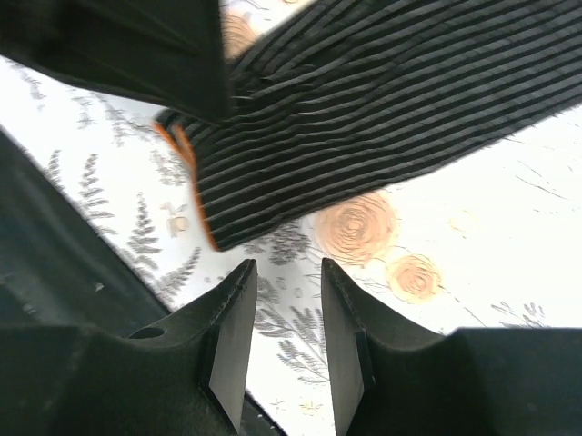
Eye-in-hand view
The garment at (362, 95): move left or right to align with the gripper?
left
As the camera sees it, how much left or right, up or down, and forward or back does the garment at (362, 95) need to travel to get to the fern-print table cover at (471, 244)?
right by 5.8 centimetres, down by 7.0 centimetres, forward by 1.4 centimetres
